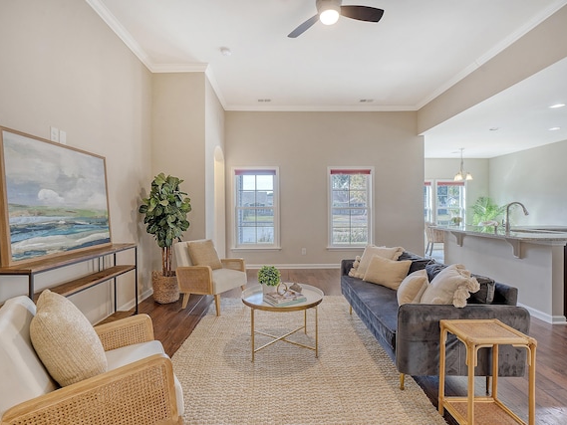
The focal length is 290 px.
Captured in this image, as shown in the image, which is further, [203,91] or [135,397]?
[203,91]

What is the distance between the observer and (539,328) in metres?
3.02

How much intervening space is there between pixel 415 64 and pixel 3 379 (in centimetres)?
505

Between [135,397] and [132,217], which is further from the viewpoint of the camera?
[132,217]

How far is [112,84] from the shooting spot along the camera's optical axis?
335cm

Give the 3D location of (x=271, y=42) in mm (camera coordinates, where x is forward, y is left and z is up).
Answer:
(3665, 141, 2116)

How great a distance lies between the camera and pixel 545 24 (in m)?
2.98

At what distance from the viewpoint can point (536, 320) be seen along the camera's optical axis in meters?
3.24

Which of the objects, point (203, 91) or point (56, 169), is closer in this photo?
point (56, 169)

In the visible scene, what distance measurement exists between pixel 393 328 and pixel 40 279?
8.89ft

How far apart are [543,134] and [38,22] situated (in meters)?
8.27

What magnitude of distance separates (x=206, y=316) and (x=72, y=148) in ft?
7.08

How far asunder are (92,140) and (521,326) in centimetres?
392

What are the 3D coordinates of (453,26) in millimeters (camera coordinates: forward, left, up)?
(3254, -1913, 2086)

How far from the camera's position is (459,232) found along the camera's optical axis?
4.47 metres

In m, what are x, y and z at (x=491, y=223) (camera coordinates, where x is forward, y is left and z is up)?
(4.87, -3.51, -0.18)

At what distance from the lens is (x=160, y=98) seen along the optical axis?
4329 mm

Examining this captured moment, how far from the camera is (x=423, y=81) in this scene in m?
4.72

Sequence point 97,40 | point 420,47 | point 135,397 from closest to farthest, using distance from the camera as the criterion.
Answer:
point 135,397 < point 97,40 < point 420,47

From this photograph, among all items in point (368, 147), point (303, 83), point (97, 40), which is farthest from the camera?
point (368, 147)

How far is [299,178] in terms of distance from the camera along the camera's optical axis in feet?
19.7

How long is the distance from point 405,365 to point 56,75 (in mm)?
3515

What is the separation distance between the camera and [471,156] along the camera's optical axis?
8.67m
